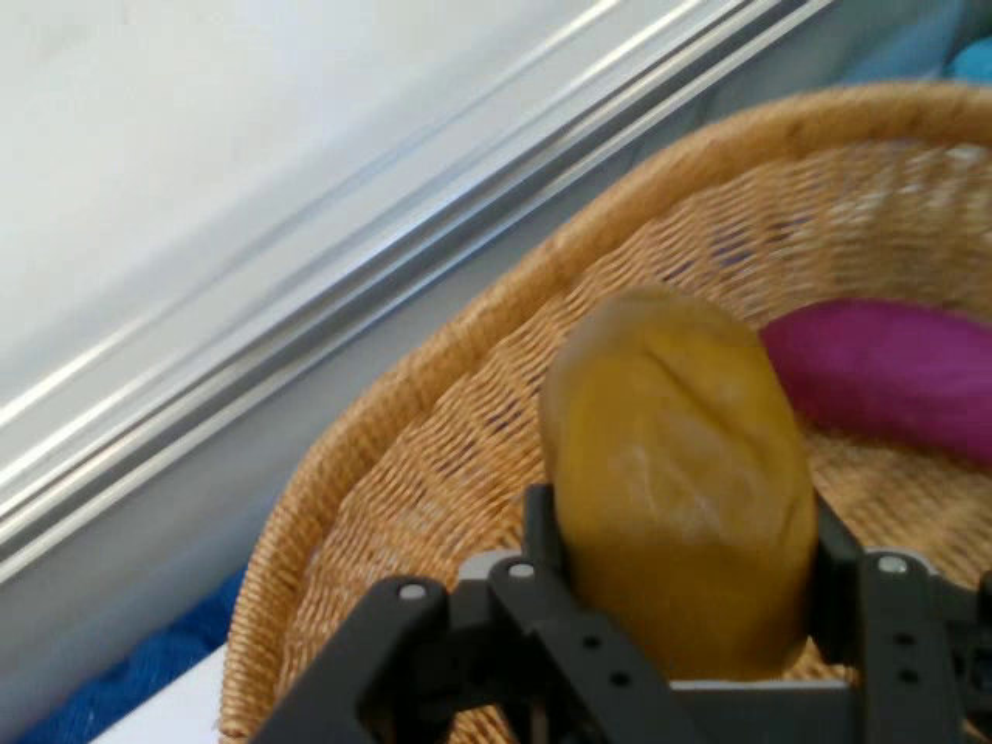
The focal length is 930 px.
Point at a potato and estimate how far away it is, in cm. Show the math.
Position in the image: (682, 481)
Edges: (555, 517), (807, 458)
Apparent size = sqrt((807 - 555)^2 + (517 - 458)^2) = 259 px
Real size ≈ 4.3 cm
Distance = focal length * real size / apparent size = 930 * 4.3 / 259 = 15.4 cm
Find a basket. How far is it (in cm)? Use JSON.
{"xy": [403, 465], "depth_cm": 33.7}
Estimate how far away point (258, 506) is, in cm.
60.4
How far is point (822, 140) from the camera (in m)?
0.329
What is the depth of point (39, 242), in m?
0.446
